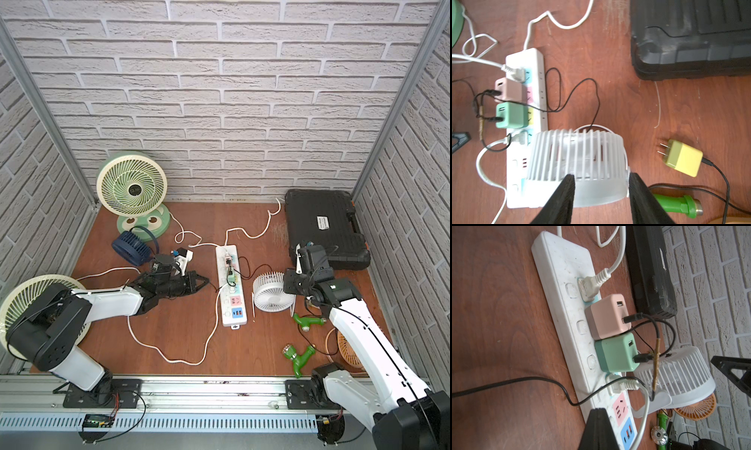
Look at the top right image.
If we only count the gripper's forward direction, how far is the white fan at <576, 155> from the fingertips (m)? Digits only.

0.037

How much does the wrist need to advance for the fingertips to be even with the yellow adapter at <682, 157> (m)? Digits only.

0.076

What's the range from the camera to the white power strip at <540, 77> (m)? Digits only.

0.269

